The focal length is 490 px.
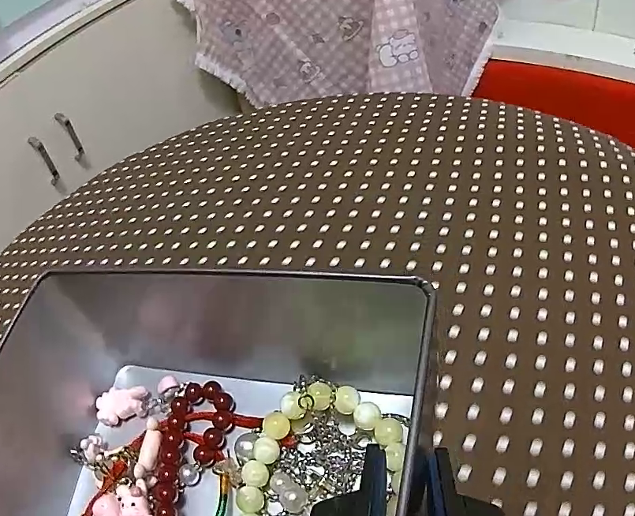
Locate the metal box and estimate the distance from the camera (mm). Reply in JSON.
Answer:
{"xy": [216, 312], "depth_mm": 158}

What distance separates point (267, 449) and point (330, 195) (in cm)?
15.4

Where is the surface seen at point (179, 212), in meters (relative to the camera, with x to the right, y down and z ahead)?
(-0.084, -0.029, 0.290)

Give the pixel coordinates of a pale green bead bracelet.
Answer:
(270, 450)

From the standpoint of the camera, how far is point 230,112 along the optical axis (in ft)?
3.95

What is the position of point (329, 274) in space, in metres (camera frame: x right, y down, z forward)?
(0.003, 0.005, 0.135)

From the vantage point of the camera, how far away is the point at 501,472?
0.14 meters

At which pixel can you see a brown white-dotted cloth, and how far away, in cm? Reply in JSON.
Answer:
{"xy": [603, 340], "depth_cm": 17.0}

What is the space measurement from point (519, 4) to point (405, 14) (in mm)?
793

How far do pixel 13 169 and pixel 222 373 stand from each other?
2.425 feet

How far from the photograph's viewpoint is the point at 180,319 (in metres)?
0.17

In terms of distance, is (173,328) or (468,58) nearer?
(173,328)

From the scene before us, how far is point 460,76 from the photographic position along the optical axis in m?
1.17

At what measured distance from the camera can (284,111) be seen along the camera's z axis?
35.7 cm

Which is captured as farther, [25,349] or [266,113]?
[266,113]

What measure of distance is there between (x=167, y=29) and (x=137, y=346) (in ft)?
3.16

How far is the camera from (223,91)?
115.5 centimetres

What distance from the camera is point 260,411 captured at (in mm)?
172

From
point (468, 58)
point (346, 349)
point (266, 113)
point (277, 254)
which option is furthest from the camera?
point (468, 58)

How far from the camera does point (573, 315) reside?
0.18 metres
